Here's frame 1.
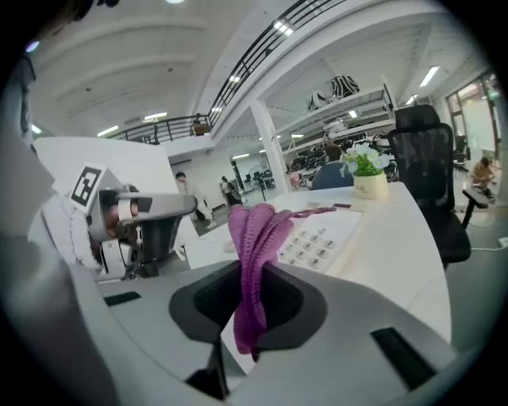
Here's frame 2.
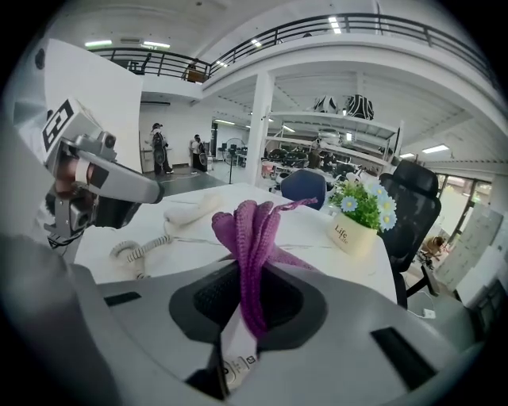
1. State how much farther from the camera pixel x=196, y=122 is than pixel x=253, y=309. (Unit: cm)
403.1
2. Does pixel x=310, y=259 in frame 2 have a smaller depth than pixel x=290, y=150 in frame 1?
yes
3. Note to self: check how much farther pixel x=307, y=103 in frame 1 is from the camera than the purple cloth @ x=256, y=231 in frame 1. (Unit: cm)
143.3
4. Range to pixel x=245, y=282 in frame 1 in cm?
8.5
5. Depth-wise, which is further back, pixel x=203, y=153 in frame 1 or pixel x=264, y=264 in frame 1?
pixel x=203, y=153 in frame 1
